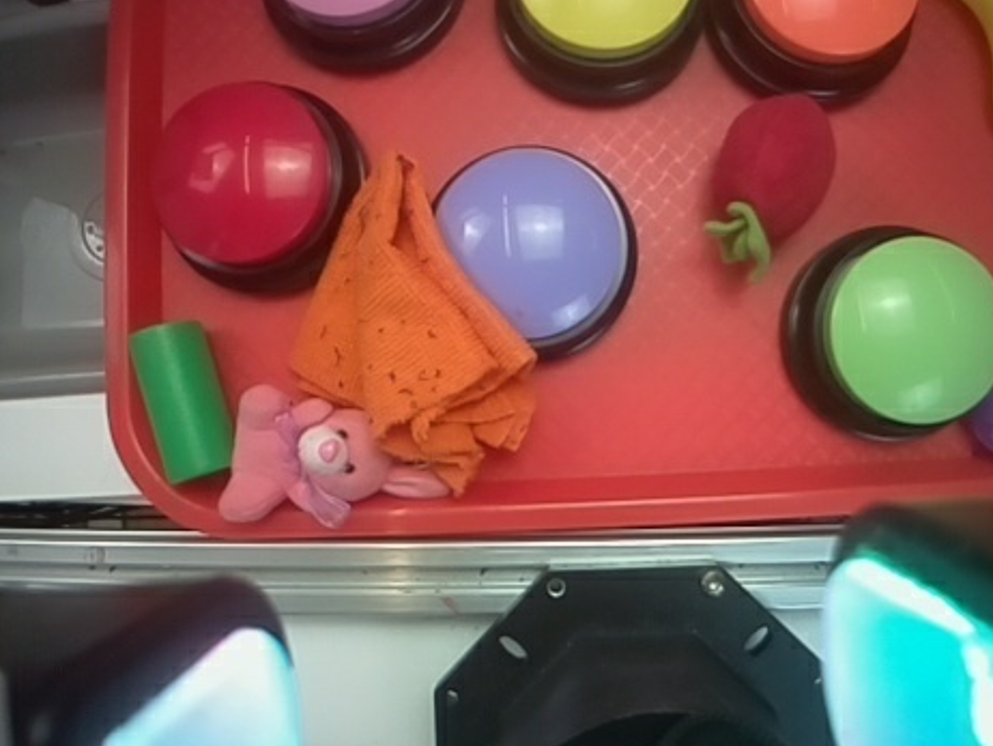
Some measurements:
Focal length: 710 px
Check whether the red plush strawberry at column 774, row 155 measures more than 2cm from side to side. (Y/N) Y.
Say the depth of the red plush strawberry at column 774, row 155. Approximately 25.7cm.
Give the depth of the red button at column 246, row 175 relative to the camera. Approximately 26.6cm.
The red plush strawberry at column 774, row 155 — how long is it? Approximately 6.2cm.
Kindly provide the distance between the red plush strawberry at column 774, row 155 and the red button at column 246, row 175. Approximately 19.8cm.
